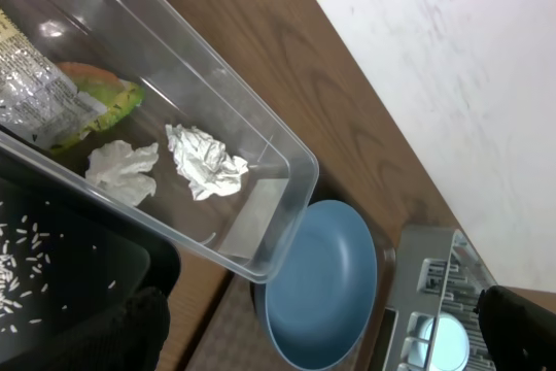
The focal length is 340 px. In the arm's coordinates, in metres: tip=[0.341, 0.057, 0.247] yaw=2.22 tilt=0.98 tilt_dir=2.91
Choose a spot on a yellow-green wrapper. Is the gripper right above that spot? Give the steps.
Yellow-green wrapper: at (88, 98)
Going straight down, the gripper lands at: (76, 247)
Offset right in the picture ≈ -0.009 m, after correcting for the viewing angle (in raw pixels, the point is right of the landing spot)
Offset up in the picture ≈ 0.111 m
Picture right, in the arm's axes = (cos(yaw), sin(yaw)) = (cos(2.22), sin(2.22)) = (-0.605, 0.797)
Picture up, in the arm's axes = (-sin(yaw), cos(yaw)) = (-0.797, -0.605)
Move = offset right · picture right + offset up · picture up = -0.009 · (-0.605, 0.797) + 0.111 · (-0.797, -0.605) = (-0.083, -0.074) m
Goal = tip + move = (0.341, 0.057) + (-0.083, -0.074) = (0.258, -0.017) m
Length of the move = √((-0.083)² + (-0.074)²) = 0.111 m
Lined up (within 0.02 m)? 0.111 ≥ 0.02, so no
